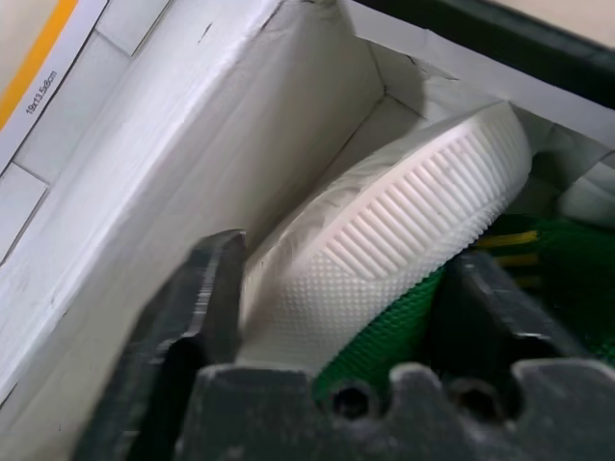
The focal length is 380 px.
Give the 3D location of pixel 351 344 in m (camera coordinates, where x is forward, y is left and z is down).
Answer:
(0.086, -0.010, 0.026)

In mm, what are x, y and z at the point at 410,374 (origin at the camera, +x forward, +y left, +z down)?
(61, -17, 23)

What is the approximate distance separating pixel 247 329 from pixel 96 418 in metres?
0.038

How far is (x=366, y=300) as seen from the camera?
0.269ft

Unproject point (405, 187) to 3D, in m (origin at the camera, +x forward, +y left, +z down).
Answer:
(0.078, -0.020, -0.009)

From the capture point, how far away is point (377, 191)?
78 millimetres

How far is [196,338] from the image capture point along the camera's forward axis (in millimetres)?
60

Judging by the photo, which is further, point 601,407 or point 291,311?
point 291,311

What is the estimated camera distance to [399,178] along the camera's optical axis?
78mm

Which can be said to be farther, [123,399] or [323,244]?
[323,244]

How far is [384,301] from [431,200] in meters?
0.024

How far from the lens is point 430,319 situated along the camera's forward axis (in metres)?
0.084

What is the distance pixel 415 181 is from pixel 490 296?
0.026 metres

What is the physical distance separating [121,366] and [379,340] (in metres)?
0.052

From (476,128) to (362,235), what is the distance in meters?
0.032

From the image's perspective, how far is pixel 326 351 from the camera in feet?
0.284

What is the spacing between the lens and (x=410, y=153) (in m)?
0.079

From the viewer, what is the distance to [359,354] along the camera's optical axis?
0.085 m

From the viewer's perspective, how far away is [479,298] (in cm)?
7.1
